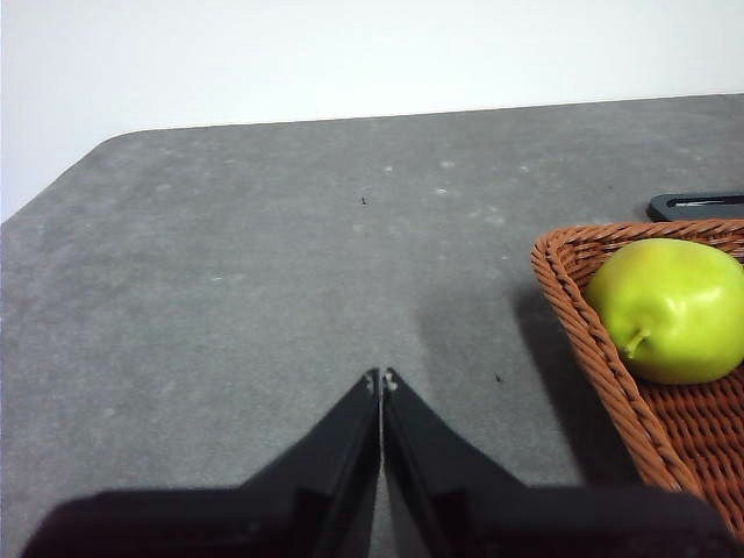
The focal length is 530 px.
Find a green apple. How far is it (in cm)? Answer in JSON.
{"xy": [665, 295], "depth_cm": 23.2}
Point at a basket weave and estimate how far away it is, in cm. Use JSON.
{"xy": [680, 430], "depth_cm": 24.7}
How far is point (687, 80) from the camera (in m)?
0.741
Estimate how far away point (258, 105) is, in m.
0.710
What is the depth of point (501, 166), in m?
0.564
